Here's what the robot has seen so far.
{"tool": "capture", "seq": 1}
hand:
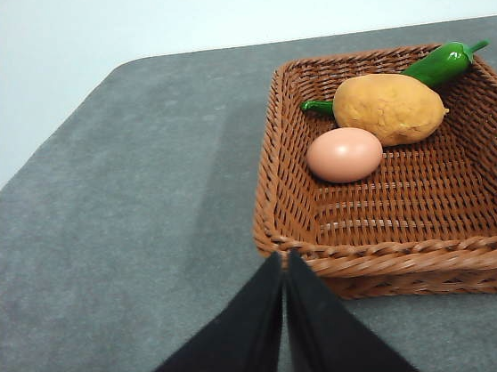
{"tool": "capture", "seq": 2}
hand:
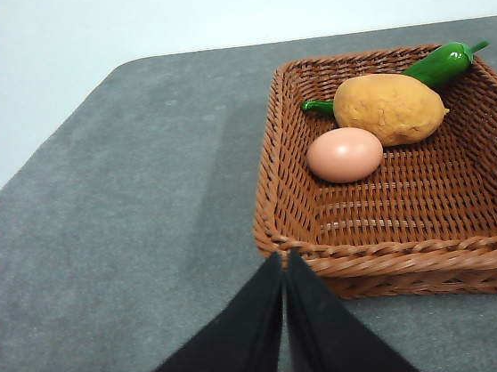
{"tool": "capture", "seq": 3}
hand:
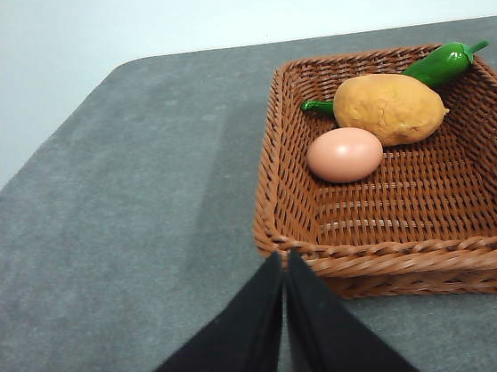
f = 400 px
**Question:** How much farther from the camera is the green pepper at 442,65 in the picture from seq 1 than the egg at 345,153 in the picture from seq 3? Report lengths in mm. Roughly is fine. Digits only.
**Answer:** 61

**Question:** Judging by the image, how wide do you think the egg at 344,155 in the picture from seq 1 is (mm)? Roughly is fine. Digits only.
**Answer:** 43

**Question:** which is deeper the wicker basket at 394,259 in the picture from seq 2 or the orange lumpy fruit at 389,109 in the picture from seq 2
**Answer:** orange lumpy fruit

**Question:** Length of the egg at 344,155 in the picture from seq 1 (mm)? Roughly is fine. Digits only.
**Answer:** 60

